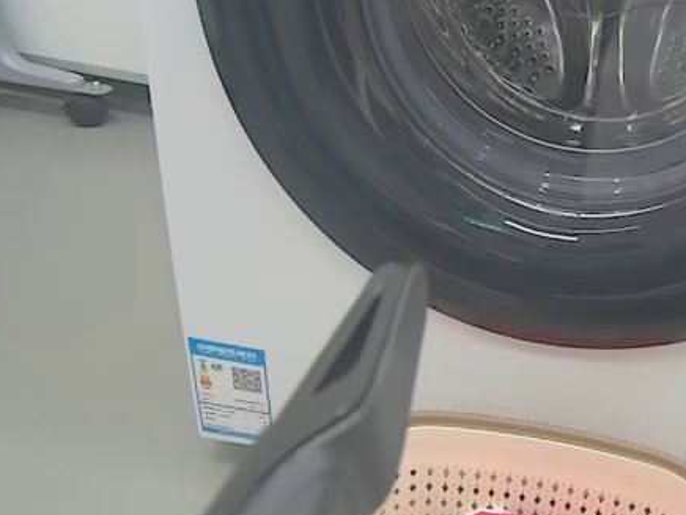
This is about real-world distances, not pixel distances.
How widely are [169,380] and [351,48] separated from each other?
41.3 cm

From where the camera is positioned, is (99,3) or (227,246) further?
(99,3)

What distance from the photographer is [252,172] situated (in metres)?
0.525

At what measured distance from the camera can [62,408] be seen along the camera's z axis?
73.8 cm

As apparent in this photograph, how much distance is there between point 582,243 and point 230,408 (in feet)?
1.084

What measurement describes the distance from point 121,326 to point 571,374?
462 millimetres

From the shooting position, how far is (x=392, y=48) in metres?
0.459

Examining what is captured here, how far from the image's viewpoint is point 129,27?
3.862 feet

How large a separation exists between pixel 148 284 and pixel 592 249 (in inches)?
21.92

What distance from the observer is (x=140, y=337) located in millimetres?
815

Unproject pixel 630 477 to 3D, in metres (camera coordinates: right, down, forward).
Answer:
(0.191, 0.152, 0.502)

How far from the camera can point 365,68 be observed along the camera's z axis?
461mm

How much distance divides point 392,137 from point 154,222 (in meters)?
0.561

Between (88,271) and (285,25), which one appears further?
(88,271)

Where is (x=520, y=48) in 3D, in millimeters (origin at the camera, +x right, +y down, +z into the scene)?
(104, -125, 448)

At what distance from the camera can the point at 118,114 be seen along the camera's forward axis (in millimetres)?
1223

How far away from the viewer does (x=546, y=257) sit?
17.79 inches

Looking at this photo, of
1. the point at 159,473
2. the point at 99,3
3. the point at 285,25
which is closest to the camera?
the point at 285,25

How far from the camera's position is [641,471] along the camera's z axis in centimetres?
49.8

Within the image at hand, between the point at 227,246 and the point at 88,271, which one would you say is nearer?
the point at 227,246

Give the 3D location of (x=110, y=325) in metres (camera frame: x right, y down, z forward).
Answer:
(-0.212, 0.063, 0.830)

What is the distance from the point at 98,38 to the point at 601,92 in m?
0.934

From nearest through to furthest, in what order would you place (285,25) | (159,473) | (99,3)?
(285,25) → (159,473) → (99,3)
